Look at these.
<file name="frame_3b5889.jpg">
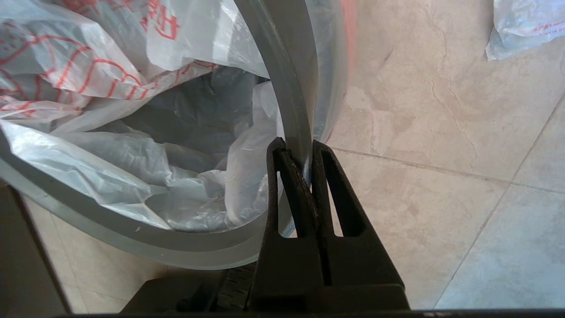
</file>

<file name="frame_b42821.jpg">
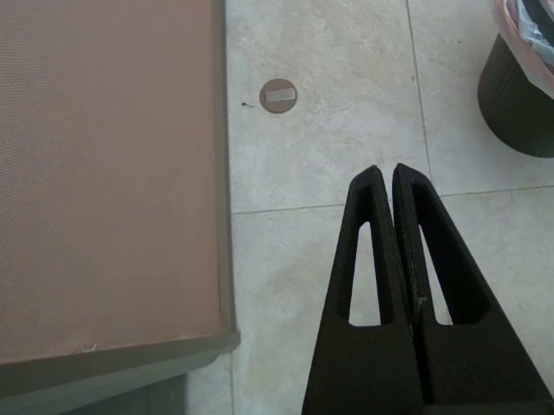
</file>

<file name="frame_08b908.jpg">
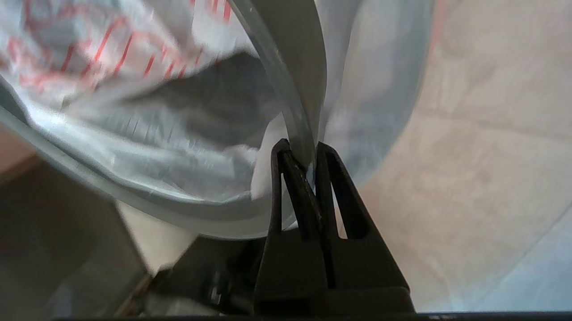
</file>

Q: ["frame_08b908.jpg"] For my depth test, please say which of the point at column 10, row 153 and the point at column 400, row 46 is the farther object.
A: the point at column 10, row 153
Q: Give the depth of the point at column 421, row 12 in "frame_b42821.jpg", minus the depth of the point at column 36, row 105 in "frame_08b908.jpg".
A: 56.8 centimeters
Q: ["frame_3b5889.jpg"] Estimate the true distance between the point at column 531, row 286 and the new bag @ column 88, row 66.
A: roughly 72.7 centimeters
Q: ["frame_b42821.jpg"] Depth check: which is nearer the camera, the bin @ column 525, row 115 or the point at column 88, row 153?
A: the point at column 88, row 153
